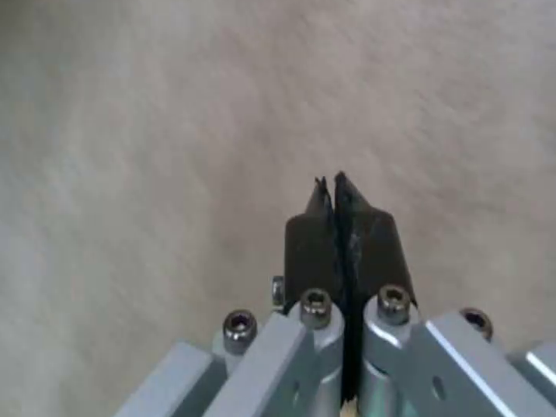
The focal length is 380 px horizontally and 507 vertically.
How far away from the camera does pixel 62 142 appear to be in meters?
0.343

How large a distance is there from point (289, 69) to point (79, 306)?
221mm

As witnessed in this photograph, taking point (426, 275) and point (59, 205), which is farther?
point (59, 205)

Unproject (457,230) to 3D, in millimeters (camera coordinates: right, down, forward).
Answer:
(126, 11, 257)

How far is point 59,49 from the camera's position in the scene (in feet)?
1.202

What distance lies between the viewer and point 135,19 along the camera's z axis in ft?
1.167

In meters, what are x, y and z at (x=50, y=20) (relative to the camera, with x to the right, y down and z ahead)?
(-0.221, -0.137, 0.377)

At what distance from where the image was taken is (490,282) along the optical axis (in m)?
0.246

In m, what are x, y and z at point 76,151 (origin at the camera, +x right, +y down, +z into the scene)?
(-0.176, -0.038, 0.338)

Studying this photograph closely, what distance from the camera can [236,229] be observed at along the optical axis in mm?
292

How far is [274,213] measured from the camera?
0.289m

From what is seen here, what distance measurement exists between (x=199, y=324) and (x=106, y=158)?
13.9 centimetres

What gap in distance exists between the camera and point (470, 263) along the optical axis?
251 mm

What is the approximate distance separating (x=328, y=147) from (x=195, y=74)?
12.7cm

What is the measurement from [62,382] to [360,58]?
300 mm

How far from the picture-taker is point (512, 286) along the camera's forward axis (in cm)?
24.3

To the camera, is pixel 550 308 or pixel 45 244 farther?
pixel 45 244

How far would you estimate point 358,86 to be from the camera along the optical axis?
29.5 cm

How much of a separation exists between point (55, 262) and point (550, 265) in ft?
1.222

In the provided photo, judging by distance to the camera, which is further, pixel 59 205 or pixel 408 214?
pixel 59 205

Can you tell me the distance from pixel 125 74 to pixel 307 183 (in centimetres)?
18.5
